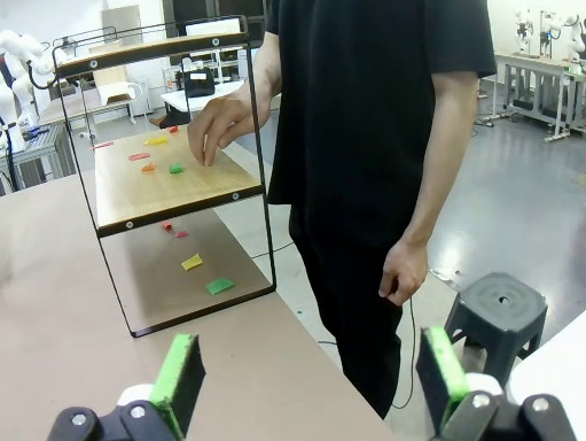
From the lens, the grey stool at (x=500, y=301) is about 112 cm away.
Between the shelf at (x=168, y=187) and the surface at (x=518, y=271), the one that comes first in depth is the shelf at (x=168, y=187).
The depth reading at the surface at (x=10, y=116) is 219 cm.
